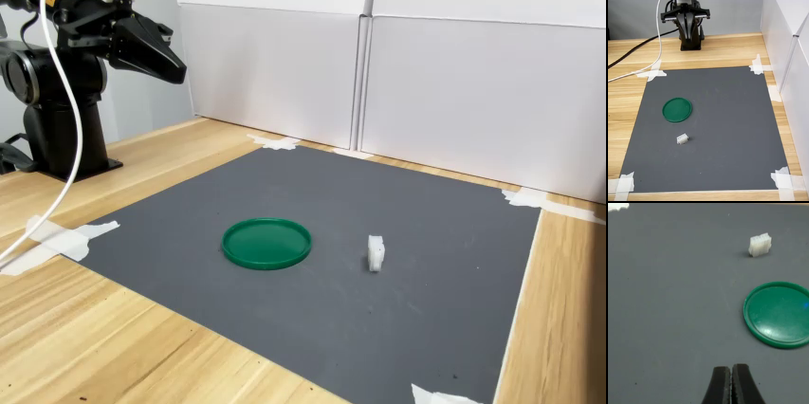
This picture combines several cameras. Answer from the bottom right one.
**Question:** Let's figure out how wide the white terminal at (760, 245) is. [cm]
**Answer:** Around 3.0 cm across.

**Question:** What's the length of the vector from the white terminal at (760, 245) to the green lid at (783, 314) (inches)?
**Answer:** Best guess: 4.0 in.

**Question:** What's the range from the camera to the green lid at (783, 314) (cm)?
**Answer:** Roughly 30.4 cm.

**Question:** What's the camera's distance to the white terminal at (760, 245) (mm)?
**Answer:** Estimated at 356 mm.

